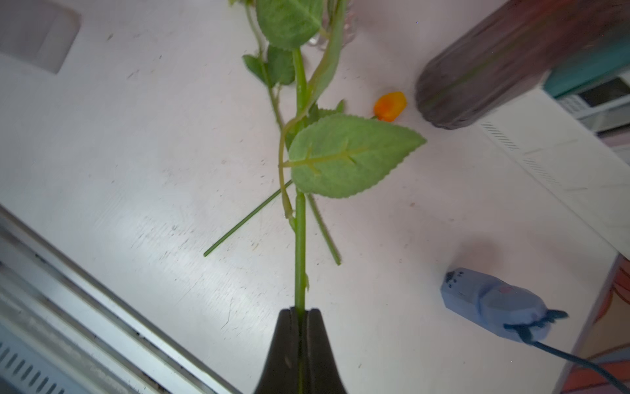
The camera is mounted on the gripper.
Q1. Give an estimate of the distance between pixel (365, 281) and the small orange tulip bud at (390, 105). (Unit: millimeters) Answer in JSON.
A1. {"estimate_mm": 230}

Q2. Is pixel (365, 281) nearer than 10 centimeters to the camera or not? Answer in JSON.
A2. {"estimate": false}

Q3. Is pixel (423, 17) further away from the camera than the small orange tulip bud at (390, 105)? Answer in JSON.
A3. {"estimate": true}

